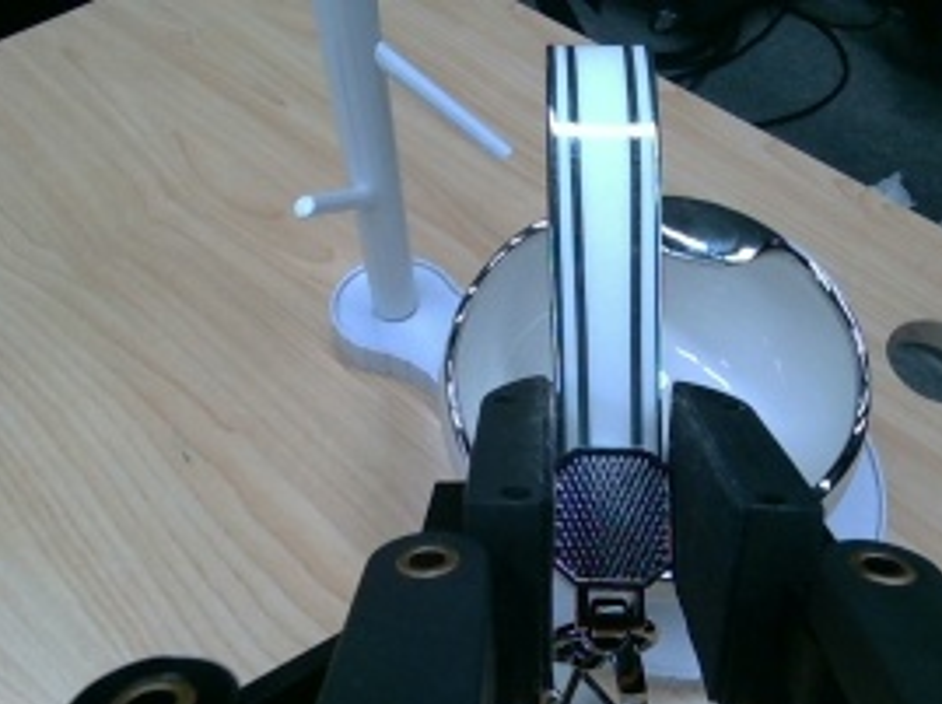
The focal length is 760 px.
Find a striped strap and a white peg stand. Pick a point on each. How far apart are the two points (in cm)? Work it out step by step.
Striped strap: pixel (600, 246), depth ≈ 10.3 cm
White peg stand: pixel (369, 194), depth ≈ 28.0 cm
Gap across the image ≈ 9.4 cm
Depth gap = 28.0 - 10.3 = 17.7 cm
Straight-line distance = sqrt(gap across the image^2 + depth gap^2) = sqrt(9.4^2 + 17.7^2) = 20.0 cm
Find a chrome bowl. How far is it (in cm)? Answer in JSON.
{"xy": [719, 330], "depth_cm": 27.4}
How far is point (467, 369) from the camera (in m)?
0.246
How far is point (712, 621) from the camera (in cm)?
8.4
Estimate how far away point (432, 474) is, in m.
0.315
